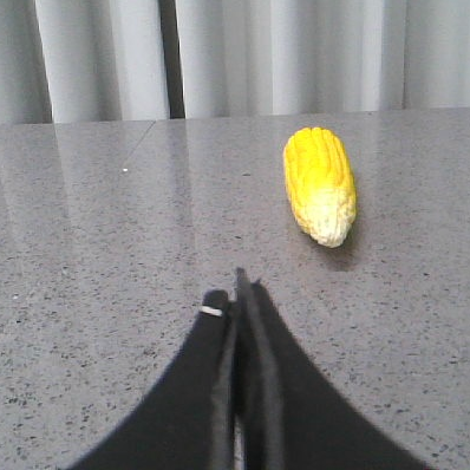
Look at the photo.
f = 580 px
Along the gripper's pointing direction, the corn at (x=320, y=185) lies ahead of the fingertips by 25 cm.
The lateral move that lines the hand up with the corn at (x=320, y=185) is 6 cm right.
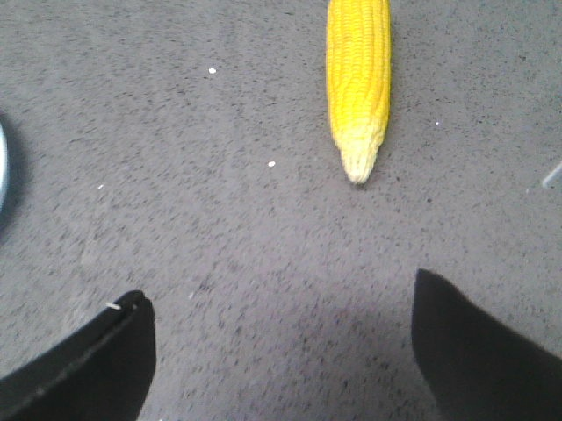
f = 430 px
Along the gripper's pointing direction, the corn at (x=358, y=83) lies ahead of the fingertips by 22 cm.
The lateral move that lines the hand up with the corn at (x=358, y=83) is 5 cm right.
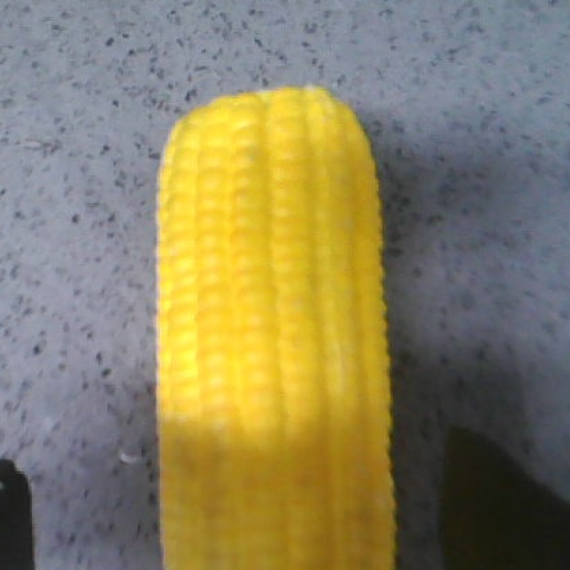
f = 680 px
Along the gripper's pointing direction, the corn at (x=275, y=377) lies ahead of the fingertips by 2 cm.
